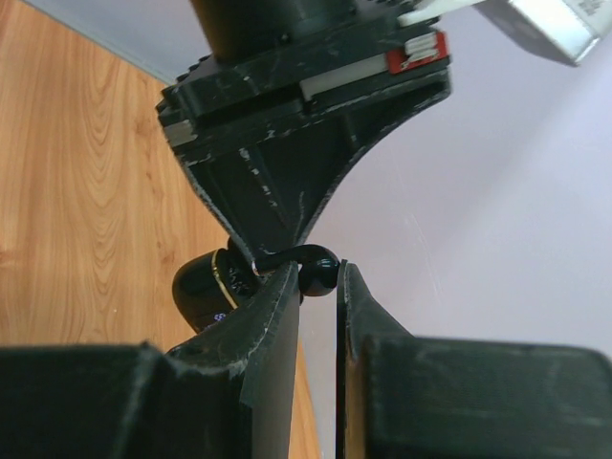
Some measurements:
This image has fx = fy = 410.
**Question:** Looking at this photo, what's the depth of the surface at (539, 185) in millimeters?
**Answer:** 497 millimeters

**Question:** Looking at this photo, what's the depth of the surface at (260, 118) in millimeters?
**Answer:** 138 millimeters

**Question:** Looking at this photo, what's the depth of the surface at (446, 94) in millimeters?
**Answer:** 134 millimeters

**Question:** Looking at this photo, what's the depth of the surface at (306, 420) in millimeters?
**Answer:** 593 millimeters

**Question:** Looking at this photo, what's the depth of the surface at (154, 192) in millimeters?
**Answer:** 539 millimeters

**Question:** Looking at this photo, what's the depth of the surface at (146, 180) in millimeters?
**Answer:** 537 millimeters

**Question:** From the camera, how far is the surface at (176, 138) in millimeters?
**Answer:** 129 millimeters

